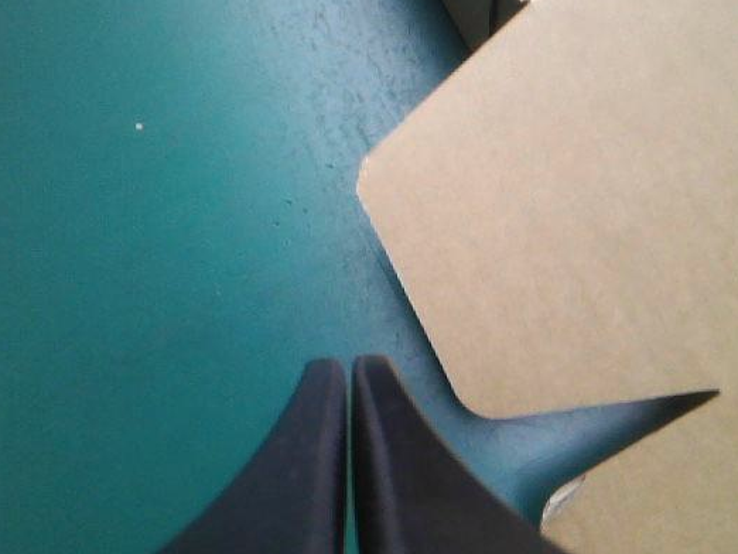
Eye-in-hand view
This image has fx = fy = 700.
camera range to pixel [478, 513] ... 7.5 cm
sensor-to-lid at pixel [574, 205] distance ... 35.8 cm
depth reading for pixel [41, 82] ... 40.8 cm
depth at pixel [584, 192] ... 35.9 cm
